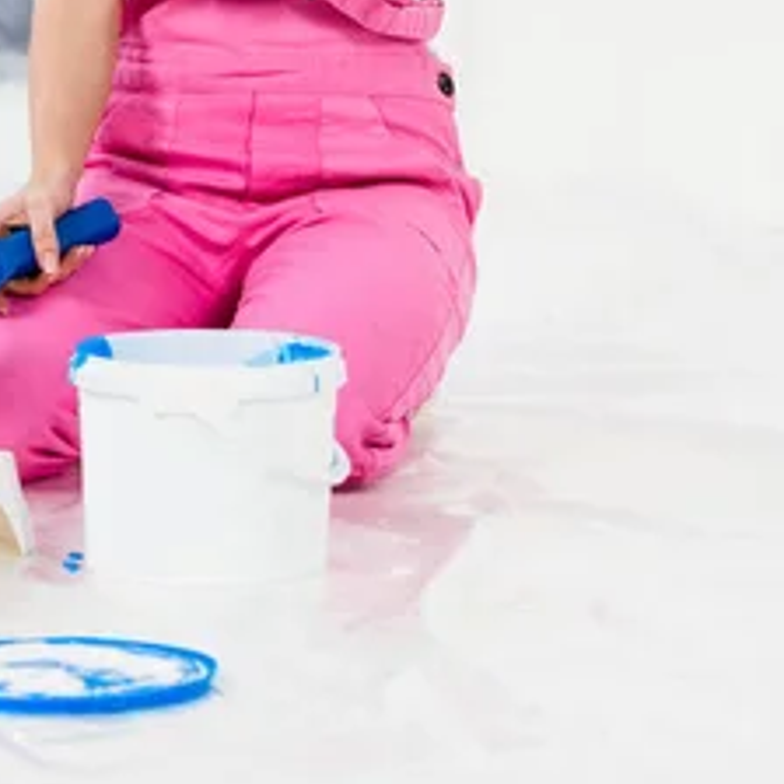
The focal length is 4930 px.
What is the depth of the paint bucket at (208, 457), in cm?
349.5
